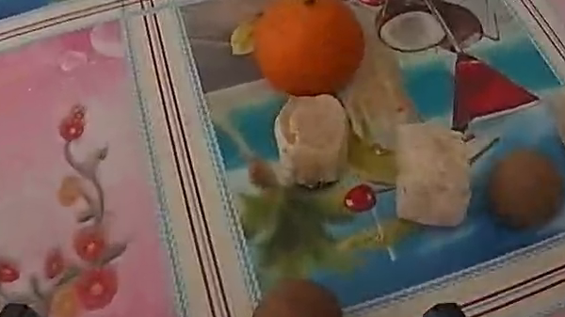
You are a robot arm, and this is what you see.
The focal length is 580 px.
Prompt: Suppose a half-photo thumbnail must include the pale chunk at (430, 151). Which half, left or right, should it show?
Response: right

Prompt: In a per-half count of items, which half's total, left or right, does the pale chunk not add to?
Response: left

